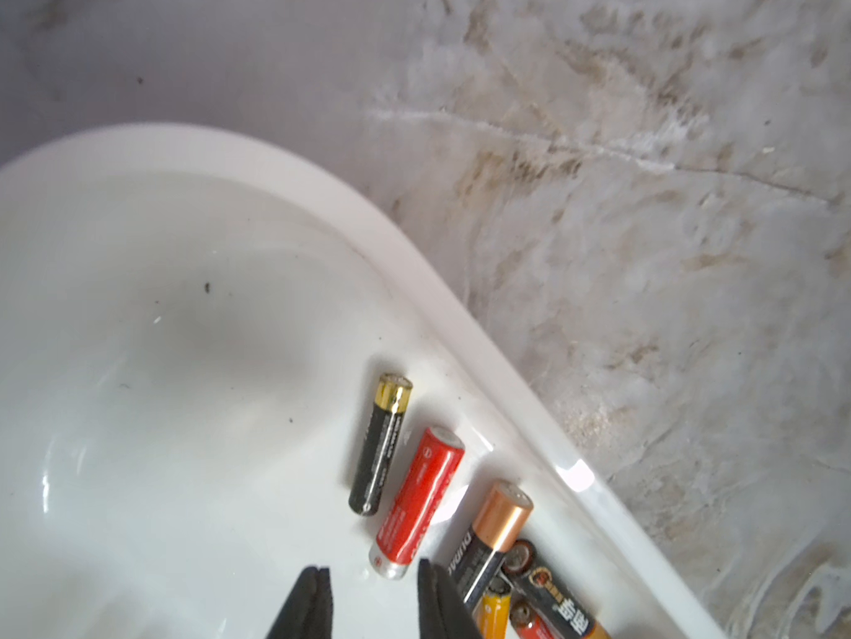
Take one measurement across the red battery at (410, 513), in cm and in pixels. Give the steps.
True size ≈ 5.3 cm
Opposite edges: (382, 575), (449, 431)
Apparent size = √((449 − 382)² + (575 − 431)²) = 159 px
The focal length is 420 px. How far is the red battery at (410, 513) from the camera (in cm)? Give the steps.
Distance from the camera = focal length × true size / apparent size = 420 × 5.3 / 159 = 14.0 cm
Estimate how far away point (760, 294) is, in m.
0.13
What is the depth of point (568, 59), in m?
0.11
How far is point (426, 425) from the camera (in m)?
0.14
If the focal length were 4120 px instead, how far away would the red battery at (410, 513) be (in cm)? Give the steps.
Distance from the camera = focal length × true size / apparent size = 4120 × 5.3 / 159 = 137.3 cm
